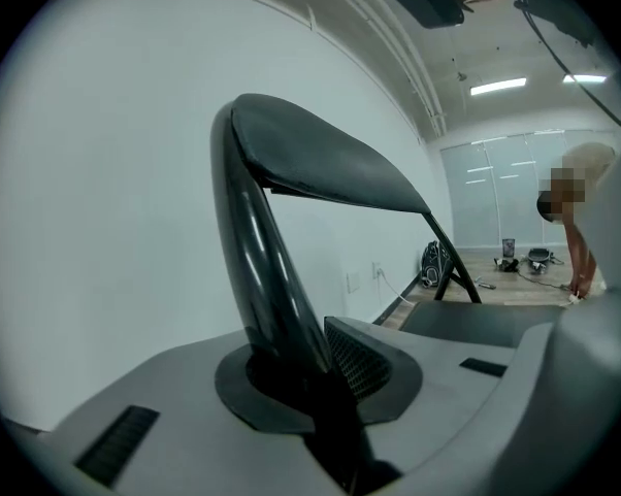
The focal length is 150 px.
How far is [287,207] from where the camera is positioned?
0.415 metres

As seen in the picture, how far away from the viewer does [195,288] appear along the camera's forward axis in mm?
282

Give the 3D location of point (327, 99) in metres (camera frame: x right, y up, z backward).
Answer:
(0.074, 0.690, -0.548)

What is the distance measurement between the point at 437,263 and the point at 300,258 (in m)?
1.203

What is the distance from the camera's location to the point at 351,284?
0.582 m

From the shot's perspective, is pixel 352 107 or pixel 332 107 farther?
pixel 352 107

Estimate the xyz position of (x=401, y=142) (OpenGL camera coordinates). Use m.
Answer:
(0.883, 1.022, -1.192)

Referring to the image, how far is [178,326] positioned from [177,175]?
317mm

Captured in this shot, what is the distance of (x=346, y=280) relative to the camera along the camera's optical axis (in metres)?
0.562

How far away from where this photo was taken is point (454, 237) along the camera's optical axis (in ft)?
8.169

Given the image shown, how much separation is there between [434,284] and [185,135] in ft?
5.186

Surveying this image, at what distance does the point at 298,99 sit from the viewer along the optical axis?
1.472ft

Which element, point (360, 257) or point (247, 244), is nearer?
point (247, 244)

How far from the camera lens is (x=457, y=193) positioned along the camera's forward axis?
7.683 feet

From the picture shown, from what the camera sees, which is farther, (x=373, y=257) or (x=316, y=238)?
(x=373, y=257)

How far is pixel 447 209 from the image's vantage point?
2517mm

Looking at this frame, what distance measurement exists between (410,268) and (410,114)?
258.2 centimetres
